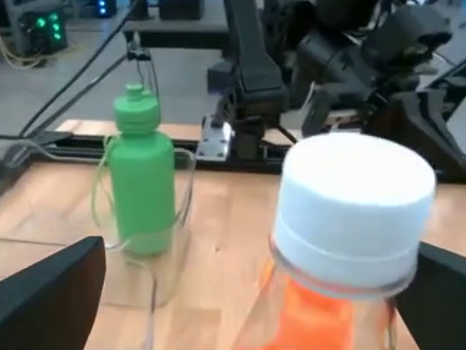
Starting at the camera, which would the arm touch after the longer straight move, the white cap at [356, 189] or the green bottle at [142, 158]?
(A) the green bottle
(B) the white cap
A
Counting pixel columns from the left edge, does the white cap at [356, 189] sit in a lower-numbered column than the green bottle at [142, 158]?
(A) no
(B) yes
A
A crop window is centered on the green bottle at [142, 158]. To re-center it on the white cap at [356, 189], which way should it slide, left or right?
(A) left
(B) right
B
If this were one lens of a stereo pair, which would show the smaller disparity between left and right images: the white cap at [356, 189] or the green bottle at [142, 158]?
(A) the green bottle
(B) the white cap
A
